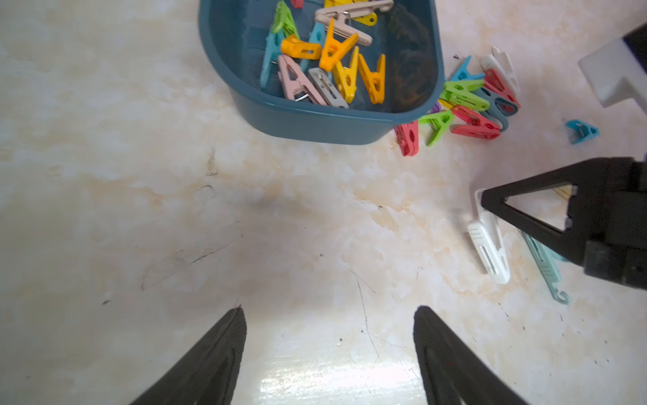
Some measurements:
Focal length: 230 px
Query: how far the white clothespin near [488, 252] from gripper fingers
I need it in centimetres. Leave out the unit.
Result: 18.4
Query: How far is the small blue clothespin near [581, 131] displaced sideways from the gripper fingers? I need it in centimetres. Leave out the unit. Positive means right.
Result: +33.2
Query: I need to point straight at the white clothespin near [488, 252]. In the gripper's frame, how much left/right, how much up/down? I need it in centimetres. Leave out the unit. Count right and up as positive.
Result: [+14.8, -4.7]
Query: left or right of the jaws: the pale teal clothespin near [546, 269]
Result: right
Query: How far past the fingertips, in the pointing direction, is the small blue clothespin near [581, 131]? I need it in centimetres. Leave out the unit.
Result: 23.2
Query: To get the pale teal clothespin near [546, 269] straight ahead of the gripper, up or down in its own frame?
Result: down
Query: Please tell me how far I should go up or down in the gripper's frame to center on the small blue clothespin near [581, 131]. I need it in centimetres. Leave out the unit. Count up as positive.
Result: +2.6
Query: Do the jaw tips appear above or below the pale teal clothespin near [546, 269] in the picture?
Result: below
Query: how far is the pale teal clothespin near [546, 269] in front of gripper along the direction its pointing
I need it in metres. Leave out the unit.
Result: 0.108
